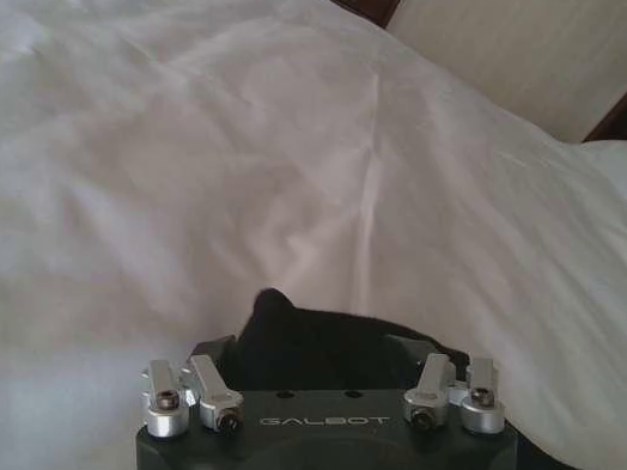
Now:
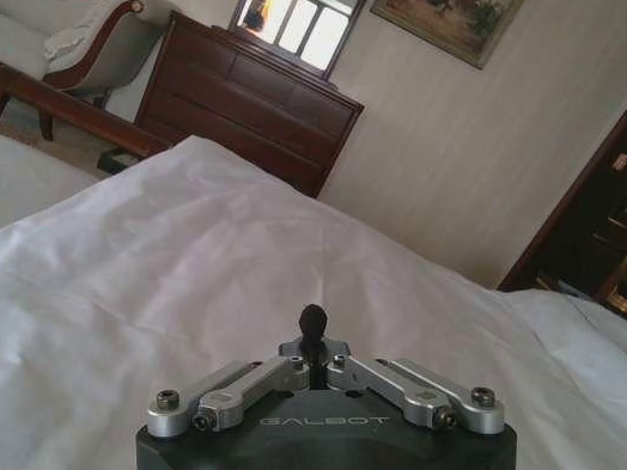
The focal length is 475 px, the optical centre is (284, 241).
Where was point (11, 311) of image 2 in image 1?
[23, 21]
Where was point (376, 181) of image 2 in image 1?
[435, 44]
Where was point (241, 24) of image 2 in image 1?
out of view
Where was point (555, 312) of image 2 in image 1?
out of view
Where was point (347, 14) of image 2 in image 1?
out of view
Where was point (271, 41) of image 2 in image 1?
out of view
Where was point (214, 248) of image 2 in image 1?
[257, 30]
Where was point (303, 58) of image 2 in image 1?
out of view
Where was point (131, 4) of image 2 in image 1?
out of view
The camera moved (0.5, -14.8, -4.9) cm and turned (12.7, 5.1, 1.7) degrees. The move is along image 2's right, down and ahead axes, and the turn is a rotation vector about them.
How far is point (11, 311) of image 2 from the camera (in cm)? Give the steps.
Same point in image 1: (23, 21)
Lens distortion: small
Corrected for the turn = (23, 21) rotated by (-12.7, -5.1, -1.7) degrees = (-18, 139)
Disparity in y = 139 - 311 = -172 px
Pixels from centre = 139 - 241 = -102 px
Depth = (focal length * move down - pixels from centre * move ahead) / disparity = (475 * (-14.8) - (-102) * (-4.9)) / (-172) = (-7030 - 499.8) / (-172) = -7529.8 / (-172) = 43.8 cm
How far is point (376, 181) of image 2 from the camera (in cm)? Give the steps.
Same point in image 1: (435, 44)
Lens distortion: small
Corrected for the turn = (435, 44) rotated by (-12.7, -5.1, -1.7) degrees = (378, 158)
Disparity in y = 158 - 181 = -23 px
Pixels from centre = 158 - 241 = -83 px
Depth = (focal length * move down - pixels from centre * move ahead) / disparity = (475 * (-14.8) - (-83) * (-4.9)) / (-23) = (-7030 - 406.7) / (-23) = -7436.7 / (-23) = 323.3 cm
